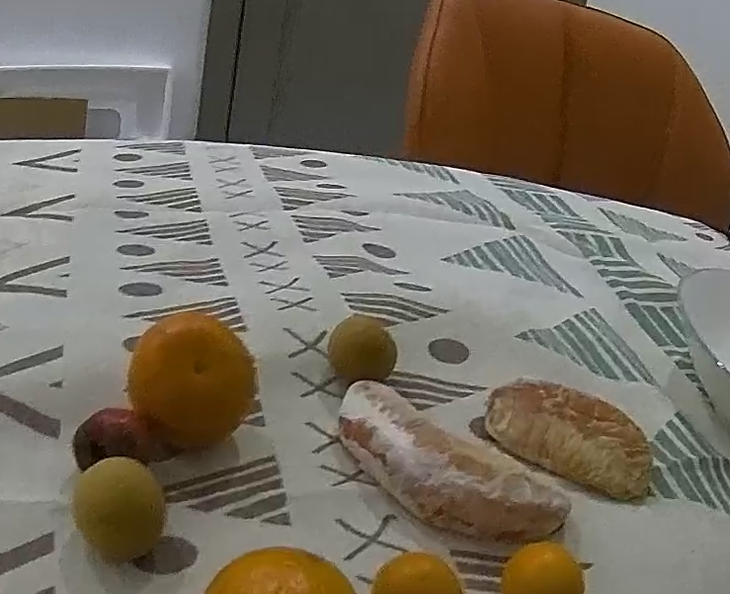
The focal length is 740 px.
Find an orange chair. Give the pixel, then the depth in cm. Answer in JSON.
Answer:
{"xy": [565, 82], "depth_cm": 84.8}

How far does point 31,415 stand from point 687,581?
23.0 centimetres

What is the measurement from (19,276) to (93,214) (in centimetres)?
7.8

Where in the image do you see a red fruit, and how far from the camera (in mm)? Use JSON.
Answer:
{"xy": [107, 432], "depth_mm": 202}

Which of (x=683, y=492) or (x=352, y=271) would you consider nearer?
(x=683, y=492)

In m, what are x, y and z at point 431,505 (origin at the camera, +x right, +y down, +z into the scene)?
(0.021, 0.063, 0.219)

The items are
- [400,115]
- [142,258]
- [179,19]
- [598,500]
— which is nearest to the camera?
[598,500]

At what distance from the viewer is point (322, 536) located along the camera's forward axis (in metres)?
0.210

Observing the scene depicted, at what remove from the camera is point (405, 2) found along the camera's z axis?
1.652 metres

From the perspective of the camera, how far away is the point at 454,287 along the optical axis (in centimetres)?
36.8

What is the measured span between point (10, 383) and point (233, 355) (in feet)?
0.267

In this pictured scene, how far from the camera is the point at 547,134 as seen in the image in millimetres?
850

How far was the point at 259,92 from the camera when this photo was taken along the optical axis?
5.496 ft

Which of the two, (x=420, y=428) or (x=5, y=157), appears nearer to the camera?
(x=420, y=428)

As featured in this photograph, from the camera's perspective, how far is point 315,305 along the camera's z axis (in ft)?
1.023

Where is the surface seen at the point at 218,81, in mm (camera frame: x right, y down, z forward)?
(-324, -510, 1639)

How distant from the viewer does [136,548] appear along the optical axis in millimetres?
181

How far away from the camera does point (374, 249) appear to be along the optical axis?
38.9cm

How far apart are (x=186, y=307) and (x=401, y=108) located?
1.558 meters
